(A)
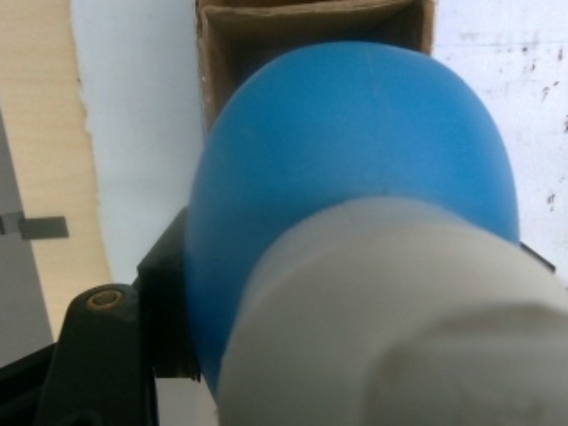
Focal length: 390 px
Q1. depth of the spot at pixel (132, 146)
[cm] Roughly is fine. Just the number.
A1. 34

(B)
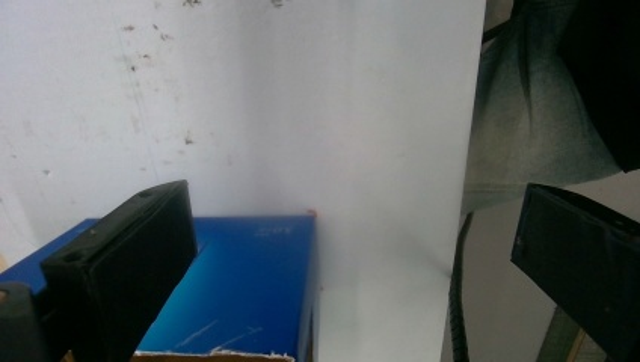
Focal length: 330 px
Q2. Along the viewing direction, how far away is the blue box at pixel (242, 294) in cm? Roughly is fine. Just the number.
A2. 23

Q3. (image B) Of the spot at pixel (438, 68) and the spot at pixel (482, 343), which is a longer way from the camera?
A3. spot at pixel (482, 343)

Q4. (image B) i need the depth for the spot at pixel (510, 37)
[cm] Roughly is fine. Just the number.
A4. 41

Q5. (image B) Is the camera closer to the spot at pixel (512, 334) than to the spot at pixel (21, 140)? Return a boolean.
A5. False

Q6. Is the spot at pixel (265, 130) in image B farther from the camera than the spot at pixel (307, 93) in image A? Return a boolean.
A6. True

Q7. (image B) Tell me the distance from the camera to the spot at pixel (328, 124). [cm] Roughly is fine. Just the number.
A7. 29

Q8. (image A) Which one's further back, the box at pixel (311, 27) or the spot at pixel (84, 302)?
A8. box at pixel (311, 27)

